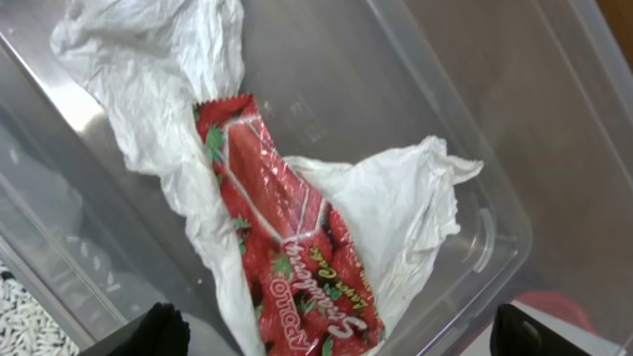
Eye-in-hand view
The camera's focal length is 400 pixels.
I'd like the distance from the camera to point (13, 41).
a) 17.9 cm
b) 8.5 cm
a)
Find the depth of point (253, 305).
a) 8.0 cm
b) 17.5 cm
b)
what is distance between point (253, 305) and point (319, 32)
a) 14.2 cm
b) 27.3 cm
c) 7.4 cm
d) 52.6 cm
a)
From the camera, how far is point (538, 288)?
a) 23.3 cm
b) 13.2 cm
a)
Depth reading at point (513, 144)?
a) 5.2 cm
b) 20.9 cm
c) 10.4 cm
b)
What is the distance between point (267, 153) and point (437, 57), measured point to point?
a) 16.7 cm
b) 24.8 cm
c) 11.3 cm
d) 36.7 cm
c)
how far point (13, 41) from point (513, 144)
a) 15.8 cm
b) 24.0 cm
c) 55.6 cm
d) 36.5 cm
b)
